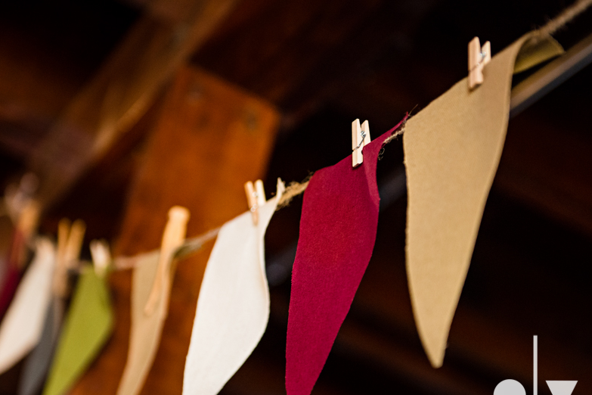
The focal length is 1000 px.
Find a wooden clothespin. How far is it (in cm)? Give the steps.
Position in the image: (168, 254)
Edge pixels: (150, 315), (181, 206)
Apparent size = sqrt((181 - 150)**2 + (315 - 206)**2) = 113 px
Actual size ~ 11.0 cm
Distance = focal length * actual size / apparent size = 1000 * 11.0 / 113 = 97.3 cm
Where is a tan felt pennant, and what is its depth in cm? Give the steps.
Position in the image: (455, 184)
Edge pixels: (430, 361), (523, 36)
Apparent size = sqrt((523 - 430)**2 + (361 - 36)**2) = 338 px
Actual size ~ 21.7 cm
Distance = focal length * actual size / apparent size = 1000 * 21.7 / 338 = 64.2 cm
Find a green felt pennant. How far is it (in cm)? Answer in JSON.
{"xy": [79, 337], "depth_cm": 108.7}
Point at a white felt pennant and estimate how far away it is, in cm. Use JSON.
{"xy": [227, 309], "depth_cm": 76.7}
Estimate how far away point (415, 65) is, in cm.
141.7
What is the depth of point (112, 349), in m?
1.087
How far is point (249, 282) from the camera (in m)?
0.767
